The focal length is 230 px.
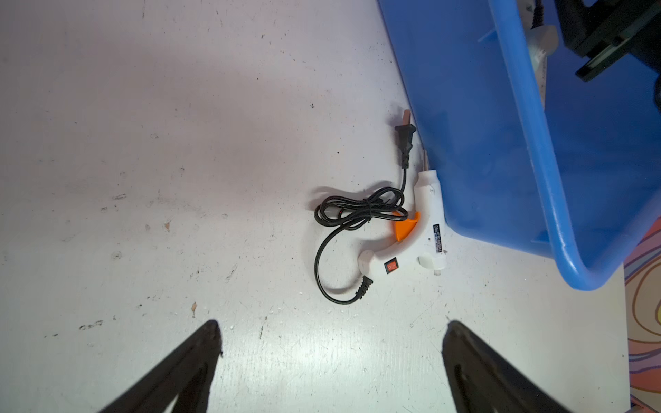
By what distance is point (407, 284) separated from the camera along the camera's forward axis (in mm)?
259

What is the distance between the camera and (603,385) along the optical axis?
41.8cm

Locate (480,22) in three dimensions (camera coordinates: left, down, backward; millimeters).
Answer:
(-112, -129, -170)

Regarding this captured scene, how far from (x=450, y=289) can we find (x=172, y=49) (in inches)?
14.11

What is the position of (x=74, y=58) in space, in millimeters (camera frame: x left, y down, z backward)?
(176, -95, -158)

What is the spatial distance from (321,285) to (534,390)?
0.173 metres

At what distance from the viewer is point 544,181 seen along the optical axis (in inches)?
6.38

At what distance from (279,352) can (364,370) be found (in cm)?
9.1

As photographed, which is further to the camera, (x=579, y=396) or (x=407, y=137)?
(x=579, y=396)

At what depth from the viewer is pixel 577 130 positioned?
0.344 meters

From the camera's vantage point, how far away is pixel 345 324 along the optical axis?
0.228m

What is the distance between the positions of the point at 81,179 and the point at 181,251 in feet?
0.254

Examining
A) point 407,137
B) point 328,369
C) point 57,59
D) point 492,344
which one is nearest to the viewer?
point 57,59

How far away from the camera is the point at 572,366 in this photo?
38.1 centimetres

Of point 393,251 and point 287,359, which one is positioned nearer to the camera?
point 287,359

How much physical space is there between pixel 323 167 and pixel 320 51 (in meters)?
0.111

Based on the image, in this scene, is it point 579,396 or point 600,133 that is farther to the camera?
point 579,396

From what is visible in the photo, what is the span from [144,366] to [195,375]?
129mm

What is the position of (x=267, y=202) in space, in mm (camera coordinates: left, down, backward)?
(55, -4, -204)

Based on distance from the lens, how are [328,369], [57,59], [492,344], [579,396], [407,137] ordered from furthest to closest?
[579,396] → [492,344] → [407,137] → [328,369] → [57,59]

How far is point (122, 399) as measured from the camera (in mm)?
61

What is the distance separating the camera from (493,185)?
0.208 meters

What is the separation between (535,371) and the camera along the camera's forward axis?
34.2cm
